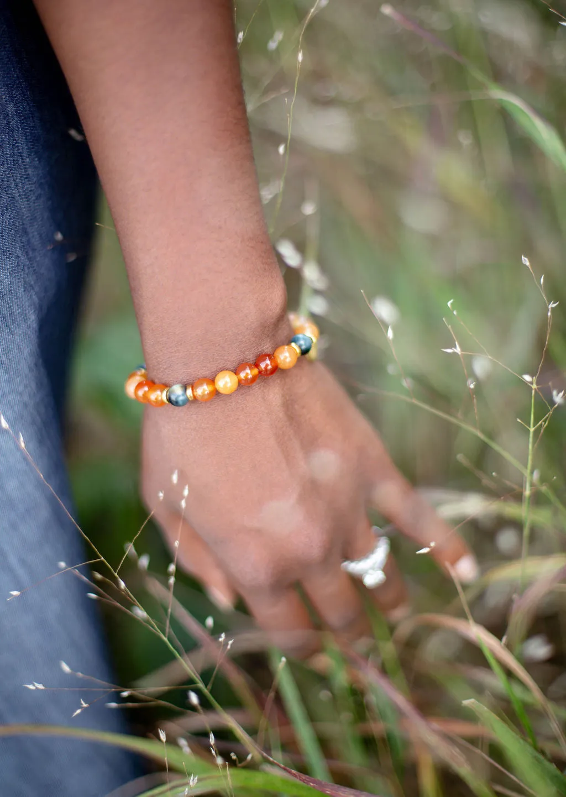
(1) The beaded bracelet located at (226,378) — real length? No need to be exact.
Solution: about 3 inches
